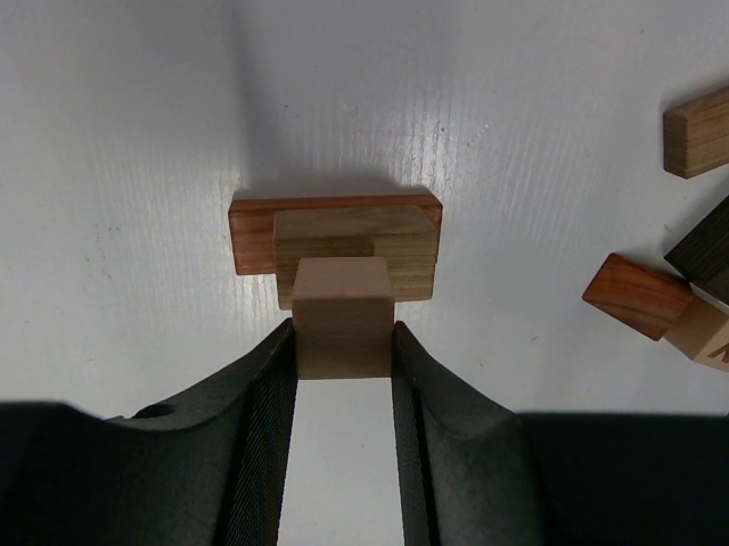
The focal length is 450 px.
Question: How far does pixel (330, 91) lie from the point of view of this shot? (Unit: inches) Just the number.
Answer: 6.9

Question: Work out how far pixel (712, 510) is from the camera's viewpoint. (Unit: inches) Just the number.
Answer: 1.2

Question: Pixel (712, 383) is how far from the camera? (Unit: inches) Just the number.
Answer: 11.6

Question: Check: pixel (554, 328) nearer than 20 in to camera? Return a boolean.
Answer: True

Question: What's the depth to pixel (252, 240)? (Unit: inches) Just the number.
Answer: 7.3

Question: how far pixel (712, 383) from pixel (252, 240)
(Unit: inches) Just the number.
Answer: 12.3

Question: How far from the camera would you say pixel (696, 155) is? (Unit: inches) Just the number.
Answer: 7.7

